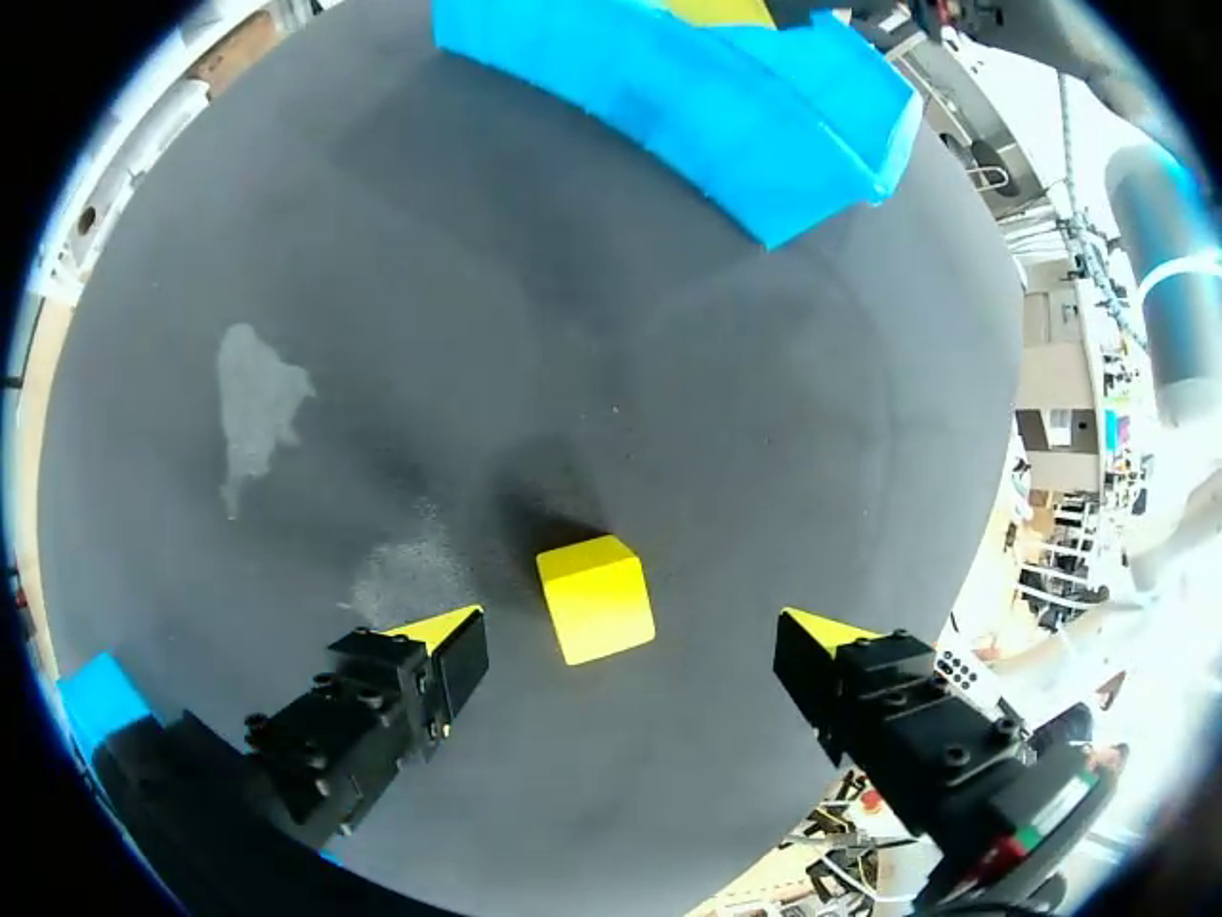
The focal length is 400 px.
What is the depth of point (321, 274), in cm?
10.7
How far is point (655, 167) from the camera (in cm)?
14.4
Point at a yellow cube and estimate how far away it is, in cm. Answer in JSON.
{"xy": [596, 593], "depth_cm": 11.4}
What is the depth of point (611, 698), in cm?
15.0
